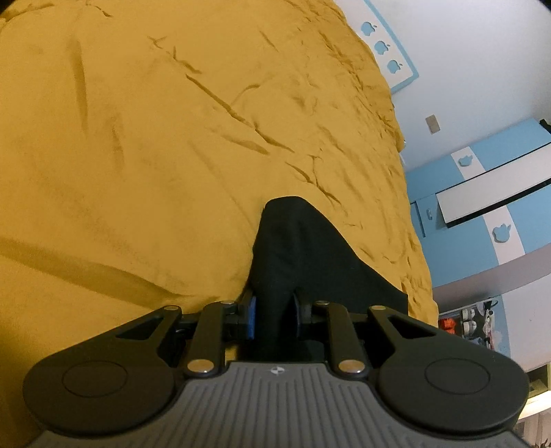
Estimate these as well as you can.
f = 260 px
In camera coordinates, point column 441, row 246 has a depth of 151.9 cm.
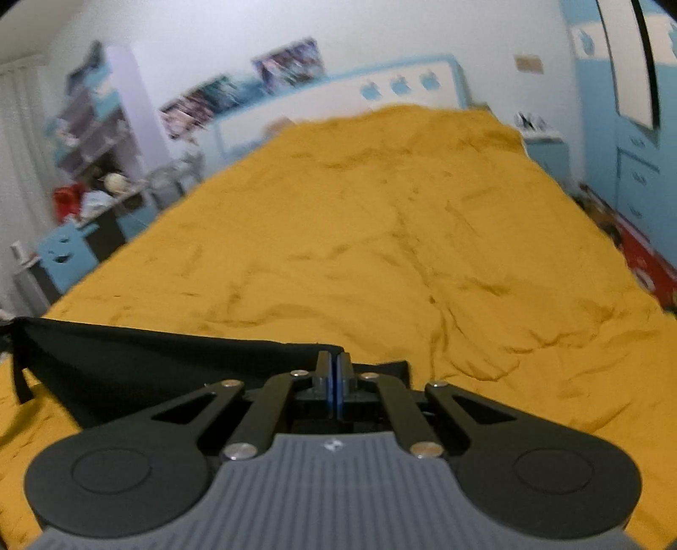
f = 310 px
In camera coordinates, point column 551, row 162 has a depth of 117.0 cm.
